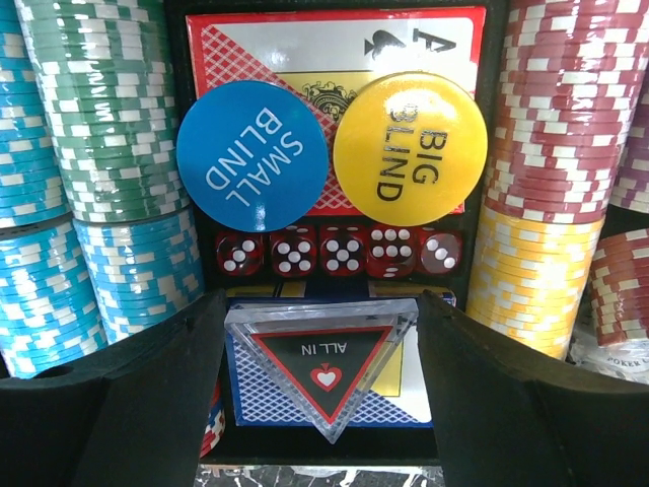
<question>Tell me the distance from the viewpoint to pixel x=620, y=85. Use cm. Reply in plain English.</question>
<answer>In camera coordinates, pixel x=620, y=85 has a depth of 10.7 centimeters.</answer>
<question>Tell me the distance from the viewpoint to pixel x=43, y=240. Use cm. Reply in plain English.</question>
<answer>In camera coordinates, pixel x=43, y=240 has a depth of 13.5 centimeters.</answer>
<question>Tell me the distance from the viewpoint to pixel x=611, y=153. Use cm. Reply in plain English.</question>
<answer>In camera coordinates, pixel x=611, y=153 has a depth of 11.6 centimeters.</answer>
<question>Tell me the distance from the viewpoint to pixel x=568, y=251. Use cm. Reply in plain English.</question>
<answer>In camera coordinates, pixel x=568, y=251 has a depth of 12.7 centimeters.</answer>
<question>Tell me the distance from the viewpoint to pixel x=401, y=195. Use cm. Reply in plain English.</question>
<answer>In camera coordinates, pixel x=401, y=195 has a depth of 13.5 centimeters.</answer>
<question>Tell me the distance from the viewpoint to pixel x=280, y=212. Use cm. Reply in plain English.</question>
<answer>In camera coordinates, pixel x=280, y=212 has a depth of 13.8 centimeters.</answer>
